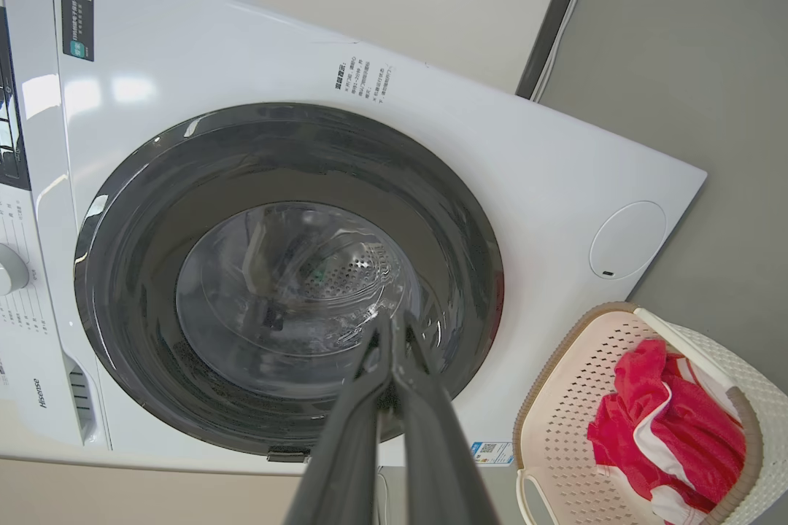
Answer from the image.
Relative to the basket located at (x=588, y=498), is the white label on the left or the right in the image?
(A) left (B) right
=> A
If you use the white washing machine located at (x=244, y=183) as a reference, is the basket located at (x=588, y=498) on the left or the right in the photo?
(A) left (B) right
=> B
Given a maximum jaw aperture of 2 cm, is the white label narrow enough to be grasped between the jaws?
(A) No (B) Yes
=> A
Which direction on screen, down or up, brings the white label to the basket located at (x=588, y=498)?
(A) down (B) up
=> A
